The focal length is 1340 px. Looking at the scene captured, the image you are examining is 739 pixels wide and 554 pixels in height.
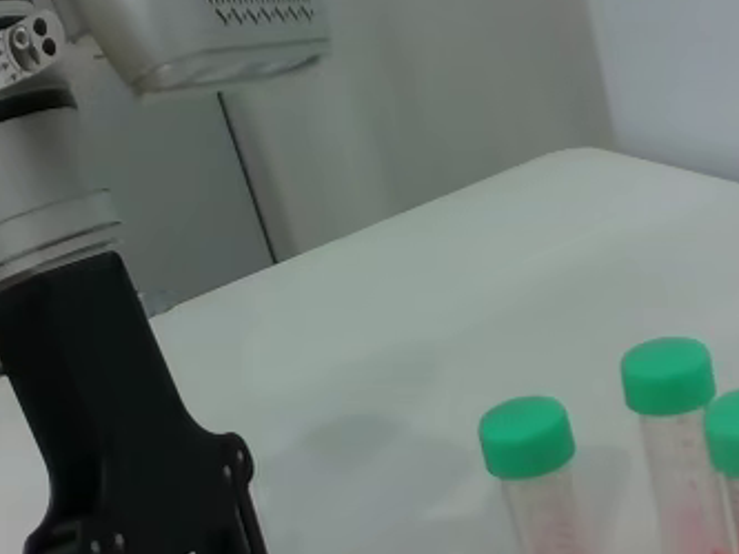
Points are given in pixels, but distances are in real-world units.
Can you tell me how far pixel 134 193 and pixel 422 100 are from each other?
0.886 m

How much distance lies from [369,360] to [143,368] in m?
0.284

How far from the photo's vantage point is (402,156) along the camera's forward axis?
4.566ft

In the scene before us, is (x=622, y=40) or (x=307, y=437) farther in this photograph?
(x=622, y=40)

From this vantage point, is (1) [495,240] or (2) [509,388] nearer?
(2) [509,388]

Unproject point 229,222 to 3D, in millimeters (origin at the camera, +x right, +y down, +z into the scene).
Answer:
(-218, -85, 2093)

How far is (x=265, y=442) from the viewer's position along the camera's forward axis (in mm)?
622

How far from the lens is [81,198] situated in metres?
0.394

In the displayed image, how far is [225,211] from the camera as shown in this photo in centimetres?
208.6

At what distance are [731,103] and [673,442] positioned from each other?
478 millimetres

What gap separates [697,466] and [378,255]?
505 mm

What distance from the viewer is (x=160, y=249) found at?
214.5cm

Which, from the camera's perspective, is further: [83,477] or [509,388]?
[509,388]

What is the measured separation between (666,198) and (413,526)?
0.327 m

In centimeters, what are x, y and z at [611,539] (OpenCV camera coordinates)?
(8.7, 9.4, 48.1)

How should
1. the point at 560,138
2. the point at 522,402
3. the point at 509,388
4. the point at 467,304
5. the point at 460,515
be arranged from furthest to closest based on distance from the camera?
the point at 560,138 > the point at 467,304 > the point at 509,388 > the point at 460,515 > the point at 522,402

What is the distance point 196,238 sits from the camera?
211.6 cm

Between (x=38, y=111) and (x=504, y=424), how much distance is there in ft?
0.563

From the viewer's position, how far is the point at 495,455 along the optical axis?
304 mm

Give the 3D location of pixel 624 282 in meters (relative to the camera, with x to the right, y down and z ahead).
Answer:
(0.129, 0.003, 0.682)

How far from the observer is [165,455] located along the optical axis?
40.4 cm

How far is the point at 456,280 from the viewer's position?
2.437 ft

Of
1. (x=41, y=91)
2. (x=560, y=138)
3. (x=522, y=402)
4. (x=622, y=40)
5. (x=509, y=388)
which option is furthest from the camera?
(x=560, y=138)
